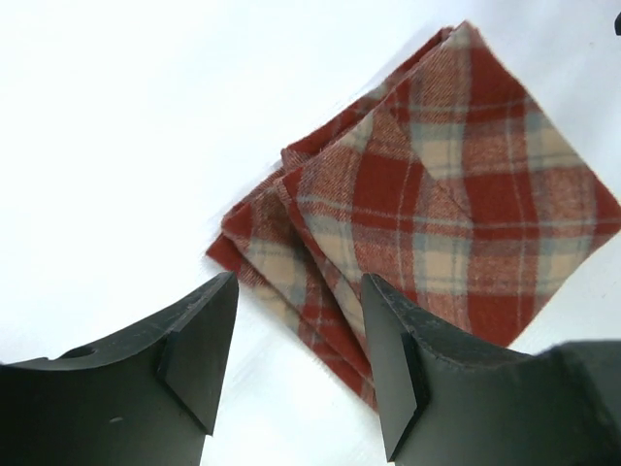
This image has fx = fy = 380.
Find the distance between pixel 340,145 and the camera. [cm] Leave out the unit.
26.3
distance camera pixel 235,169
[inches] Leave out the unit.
11.2
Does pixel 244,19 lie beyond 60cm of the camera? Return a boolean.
False
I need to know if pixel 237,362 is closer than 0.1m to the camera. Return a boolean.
False
